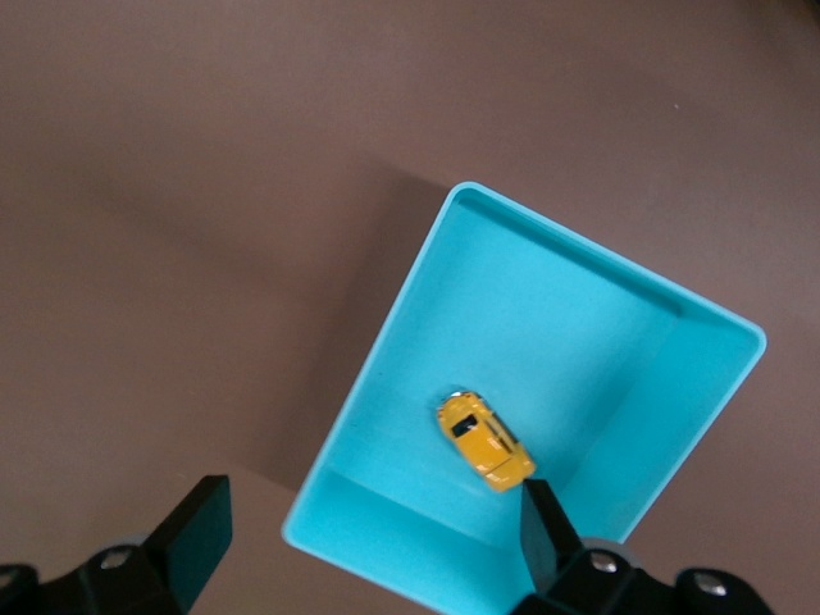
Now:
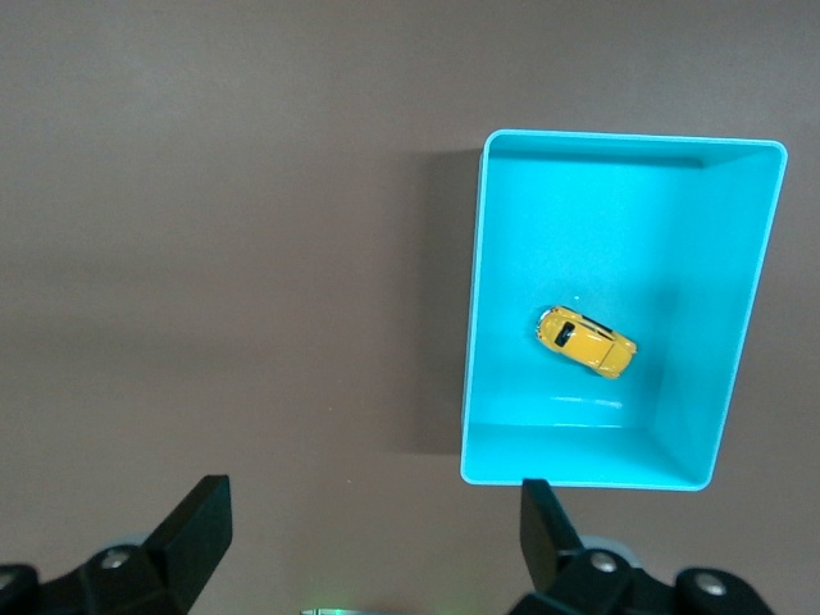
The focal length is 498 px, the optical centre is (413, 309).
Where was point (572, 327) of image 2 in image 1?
[475, 422]
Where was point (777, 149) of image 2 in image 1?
[755, 335]
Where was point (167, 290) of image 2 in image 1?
[66, 190]
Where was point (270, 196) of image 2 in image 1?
[218, 141]
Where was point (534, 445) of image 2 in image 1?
[384, 525]
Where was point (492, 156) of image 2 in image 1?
[464, 205]
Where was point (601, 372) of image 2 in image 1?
[487, 480]
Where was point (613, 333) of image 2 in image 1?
[516, 445]
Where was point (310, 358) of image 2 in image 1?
[191, 329]
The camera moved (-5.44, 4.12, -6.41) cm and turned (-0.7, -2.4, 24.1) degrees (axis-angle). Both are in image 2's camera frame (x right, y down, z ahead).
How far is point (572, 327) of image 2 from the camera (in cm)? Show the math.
Match in image 1: (475, 422)
Lens distortion: small
Corrected for the turn = (475, 422) rotated by (0.7, 2.4, -24.1) degrees = (535, 377)
Disparity in y = 377 - 327 = 50 px
Pixels from centre = 377 - 309 = 68 px
Depth = (focal length * move down - pixels from centre * move ahead) / disparity = (498 * 4.12 - 68 * (-6.41)) / 50 = (2051.76 - (-435.88)) / 50 = 2487.64 / 50 = 49.8 cm
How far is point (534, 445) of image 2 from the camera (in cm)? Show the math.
Match in image 1: (384, 525)
Lens distortion: small
Corrected for the turn = (384, 525) rotated by (0.7, 2.4, -24.1) degrees = (494, 507)
Disparity in y = 507 - 445 = 62 px
Pixels from centre = 507 - 309 = 198 px
Depth = (focal length * move down - pixels from centre * move ahead) / disparity = (498 * 4.12 - 198 * (-6.41)) / 62 = (2051.76 - (-1269.18)) / 62 = 3320.94 / 62 = 53.6 cm
